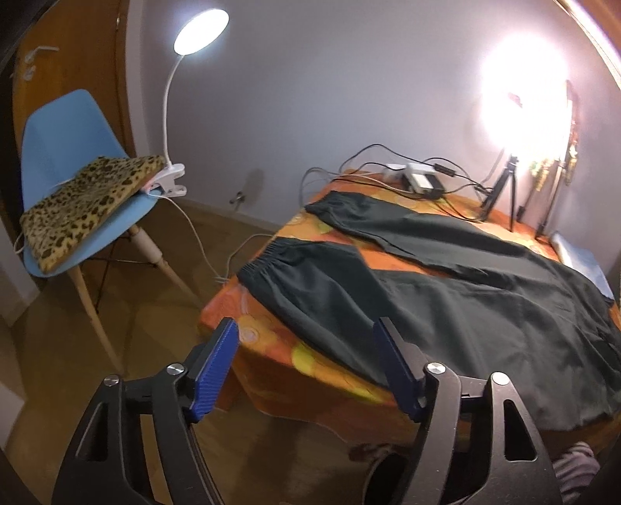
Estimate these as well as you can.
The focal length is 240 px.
Input: Which one is deeper in the image, the spot at pixel column 274, row 165 or the orange flowered cloth at column 271, row 349?
Output: the spot at pixel column 274, row 165
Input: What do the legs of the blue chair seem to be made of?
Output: Light-coloured wood
Input: Tell me the depth offset from the clip lamp at column 170, row 177 to the spot at pixel column 131, row 345. Use centimetres.
Output: about 13.9 cm
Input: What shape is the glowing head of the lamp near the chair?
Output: Round and flat, like a disc
Input: Is the spot at pixel column 371, row 364 more remote from the camera than the spot at pixel column 456, row 171?
Output: no
Input: please estimate depth for the spot at pixel column 267, row 187
Use centimetres.
Output: about 92.0 cm
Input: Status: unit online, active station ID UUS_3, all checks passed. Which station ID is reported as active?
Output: The active station ID is UUS_3.
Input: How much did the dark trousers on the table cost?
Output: I can't tell the price of the trousers from the photo.
